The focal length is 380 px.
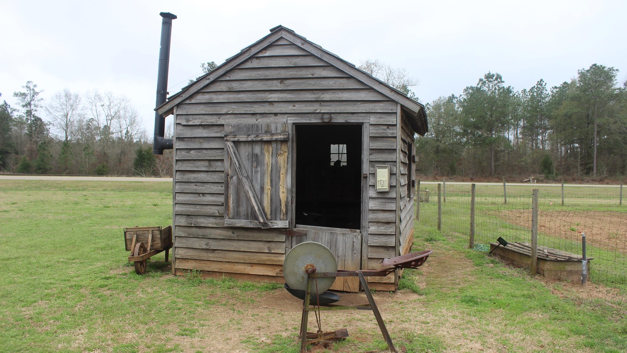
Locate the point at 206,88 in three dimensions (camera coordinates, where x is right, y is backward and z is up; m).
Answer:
(-1.86, -6.64, 1.52)

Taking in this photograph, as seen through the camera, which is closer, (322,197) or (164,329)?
(164,329)

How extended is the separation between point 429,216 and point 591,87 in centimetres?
3592

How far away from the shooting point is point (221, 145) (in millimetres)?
6566

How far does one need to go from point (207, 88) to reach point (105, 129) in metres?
47.2

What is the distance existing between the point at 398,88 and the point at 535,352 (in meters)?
34.1

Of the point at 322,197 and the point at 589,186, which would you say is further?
the point at 589,186

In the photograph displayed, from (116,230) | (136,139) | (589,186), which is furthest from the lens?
(136,139)

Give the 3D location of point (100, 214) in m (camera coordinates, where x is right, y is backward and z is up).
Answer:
(-8.00, -14.38, -1.42)

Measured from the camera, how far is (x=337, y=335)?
4.15 metres

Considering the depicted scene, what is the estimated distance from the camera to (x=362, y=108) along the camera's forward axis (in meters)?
6.08

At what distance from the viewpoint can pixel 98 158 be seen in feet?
143

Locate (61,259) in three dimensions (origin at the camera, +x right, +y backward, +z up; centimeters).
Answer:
(-514, -779, -169)

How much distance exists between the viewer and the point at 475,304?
17.5ft

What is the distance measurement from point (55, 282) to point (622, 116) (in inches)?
1888

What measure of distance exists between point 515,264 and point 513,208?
10861 millimetres

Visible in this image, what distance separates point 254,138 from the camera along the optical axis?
6.33 meters

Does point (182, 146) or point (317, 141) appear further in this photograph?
point (317, 141)

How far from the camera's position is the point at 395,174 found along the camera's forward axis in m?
6.00

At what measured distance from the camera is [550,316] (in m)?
4.74

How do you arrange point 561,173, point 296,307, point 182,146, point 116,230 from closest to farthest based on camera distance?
point 296,307 < point 182,146 < point 116,230 < point 561,173

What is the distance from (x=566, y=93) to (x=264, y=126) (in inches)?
1913

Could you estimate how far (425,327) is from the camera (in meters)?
4.55
